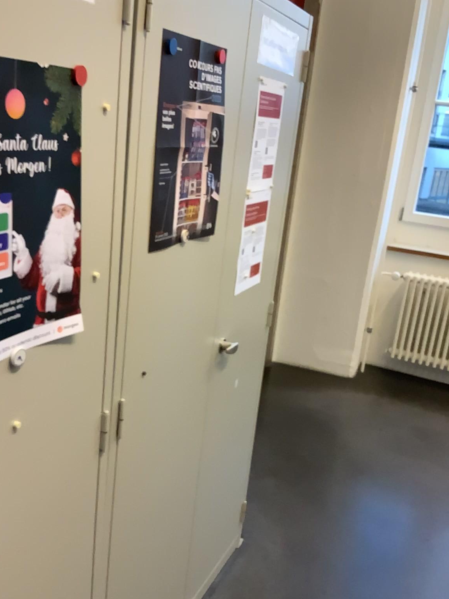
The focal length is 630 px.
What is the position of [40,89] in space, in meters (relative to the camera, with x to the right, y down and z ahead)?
(-0.26, -0.29, 0.89)

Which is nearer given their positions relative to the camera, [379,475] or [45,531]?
[45,531]

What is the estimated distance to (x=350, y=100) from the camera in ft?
12.6

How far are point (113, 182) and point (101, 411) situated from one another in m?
0.45

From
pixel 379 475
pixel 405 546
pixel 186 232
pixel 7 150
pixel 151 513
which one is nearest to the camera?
pixel 7 150

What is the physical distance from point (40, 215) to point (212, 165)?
2.13ft

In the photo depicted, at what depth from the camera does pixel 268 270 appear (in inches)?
80.8

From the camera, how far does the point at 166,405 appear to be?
1560 millimetres

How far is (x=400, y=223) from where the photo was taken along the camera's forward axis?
431cm

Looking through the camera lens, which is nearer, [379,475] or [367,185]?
[379,475]

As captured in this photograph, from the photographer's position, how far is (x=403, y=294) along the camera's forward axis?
4.21 metres

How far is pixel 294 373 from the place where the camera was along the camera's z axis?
13.9 ft

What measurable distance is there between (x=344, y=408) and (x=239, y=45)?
8.84 ft

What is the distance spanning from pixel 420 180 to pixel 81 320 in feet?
12.1

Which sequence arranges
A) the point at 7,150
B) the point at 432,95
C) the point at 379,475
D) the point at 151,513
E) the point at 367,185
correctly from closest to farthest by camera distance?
the point at 7,150, the point at 151,513, the point at 379,475, the point at 367,185, the point at 432,95

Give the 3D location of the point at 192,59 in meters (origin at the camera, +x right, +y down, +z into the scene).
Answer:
(-0.07, -0.49, 1.30)

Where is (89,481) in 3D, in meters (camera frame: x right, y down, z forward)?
(-0.27, 0.37, 1.27)

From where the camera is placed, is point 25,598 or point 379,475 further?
point 379,475

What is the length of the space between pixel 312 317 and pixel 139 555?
280 centimetres

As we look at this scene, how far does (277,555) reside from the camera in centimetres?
239

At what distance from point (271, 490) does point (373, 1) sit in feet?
9.15

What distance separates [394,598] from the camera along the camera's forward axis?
2.23m

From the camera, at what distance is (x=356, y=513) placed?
2.71 metres
